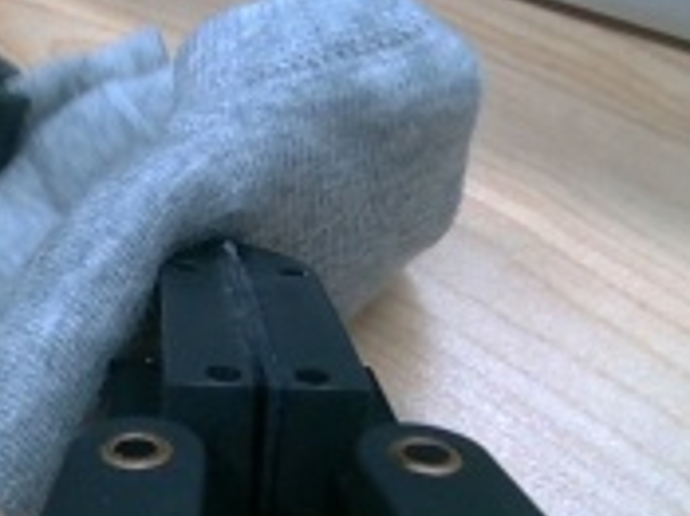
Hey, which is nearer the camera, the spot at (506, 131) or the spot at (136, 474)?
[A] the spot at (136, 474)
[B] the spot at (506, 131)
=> A
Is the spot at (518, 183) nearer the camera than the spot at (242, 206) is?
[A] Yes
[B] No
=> B
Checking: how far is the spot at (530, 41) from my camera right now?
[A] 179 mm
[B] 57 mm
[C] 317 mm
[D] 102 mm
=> A
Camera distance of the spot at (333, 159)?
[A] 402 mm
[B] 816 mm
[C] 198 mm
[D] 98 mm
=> D
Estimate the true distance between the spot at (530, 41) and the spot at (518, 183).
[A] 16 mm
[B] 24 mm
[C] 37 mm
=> C
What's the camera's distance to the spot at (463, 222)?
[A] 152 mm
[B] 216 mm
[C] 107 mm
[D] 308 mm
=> A
